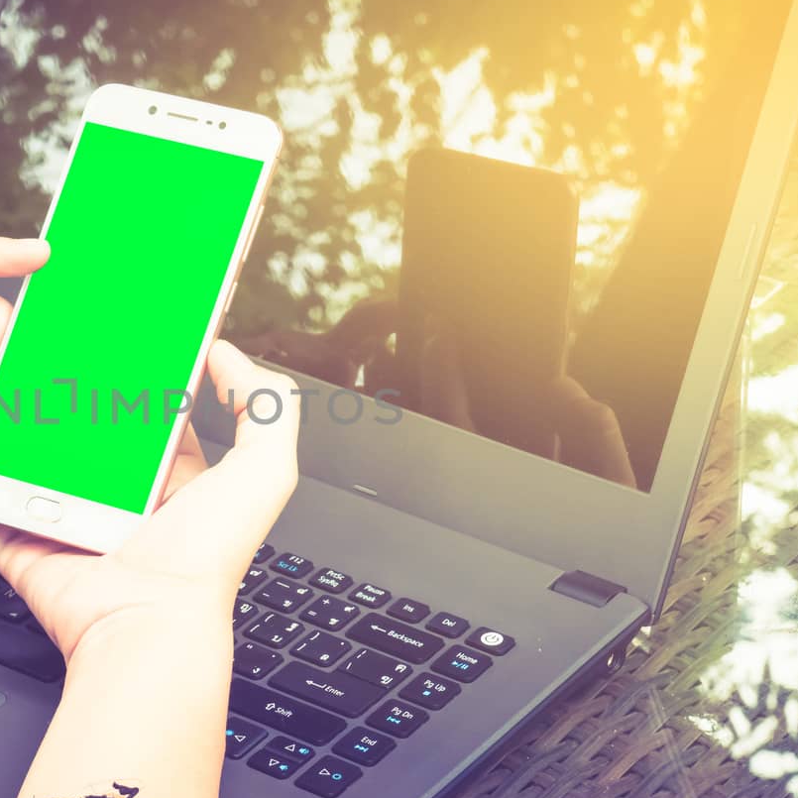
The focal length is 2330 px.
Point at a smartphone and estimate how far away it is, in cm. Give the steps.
Location: (119, 316)
Opposite edges: (33, 531), (201, 103)
Size in the image = √((201 − 33)² + (531 − 103)²) = 460 px
Physical size ≈ 16.1 cm
Distance from the camera = focal length × physical size / size in the image = 2330 × 16.1 / 460 = 81.5 cm
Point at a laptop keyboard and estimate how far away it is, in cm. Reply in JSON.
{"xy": [285, 622], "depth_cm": 80.5}
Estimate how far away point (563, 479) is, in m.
0.827
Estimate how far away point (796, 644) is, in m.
0.809
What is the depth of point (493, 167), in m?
0.844
